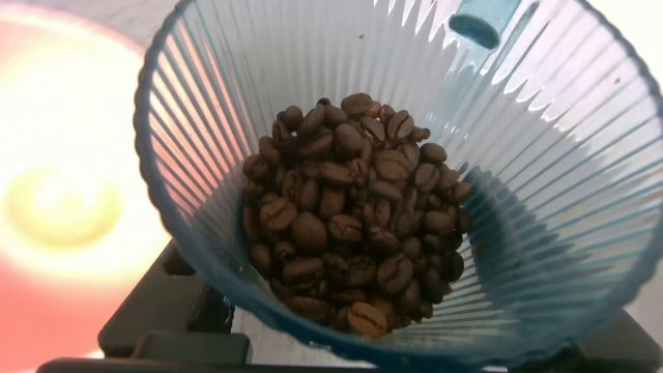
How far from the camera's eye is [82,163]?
0.617 feet

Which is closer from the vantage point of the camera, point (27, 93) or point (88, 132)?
point (27, 93)

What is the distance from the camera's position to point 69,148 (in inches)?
7.35

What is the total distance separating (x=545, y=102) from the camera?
0.383ft

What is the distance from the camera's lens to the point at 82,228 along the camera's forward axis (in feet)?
0.60

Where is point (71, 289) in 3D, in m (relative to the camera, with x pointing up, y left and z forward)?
(-0.052, 0.134, 0.173)

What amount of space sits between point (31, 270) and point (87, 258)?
0.02 m

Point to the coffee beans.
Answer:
[347, 207]

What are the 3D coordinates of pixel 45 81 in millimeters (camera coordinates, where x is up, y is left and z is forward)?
(55, 142, 167)

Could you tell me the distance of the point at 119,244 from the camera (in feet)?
0.62

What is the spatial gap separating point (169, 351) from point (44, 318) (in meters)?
0.15

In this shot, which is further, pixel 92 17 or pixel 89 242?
pixel 92 17

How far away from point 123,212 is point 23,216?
0.04 metres

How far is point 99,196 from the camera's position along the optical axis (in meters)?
0.19

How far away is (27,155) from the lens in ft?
0.58

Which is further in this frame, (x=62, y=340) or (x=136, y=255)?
(x=136, y=255)

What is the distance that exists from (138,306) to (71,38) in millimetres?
141

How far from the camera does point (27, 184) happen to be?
0.573 feet
